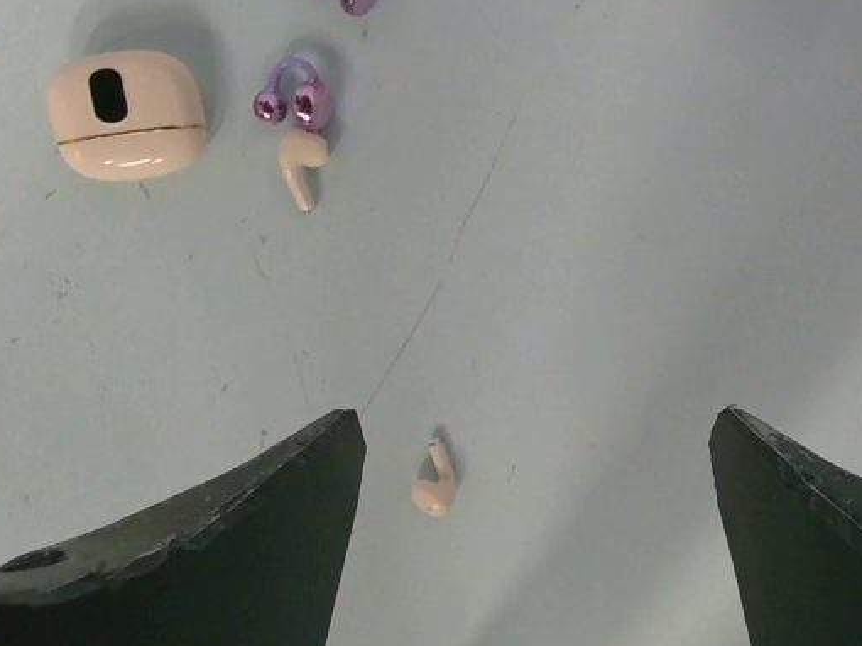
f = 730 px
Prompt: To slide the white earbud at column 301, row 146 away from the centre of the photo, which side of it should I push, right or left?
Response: Right

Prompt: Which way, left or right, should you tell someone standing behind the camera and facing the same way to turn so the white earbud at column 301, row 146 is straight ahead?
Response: Left

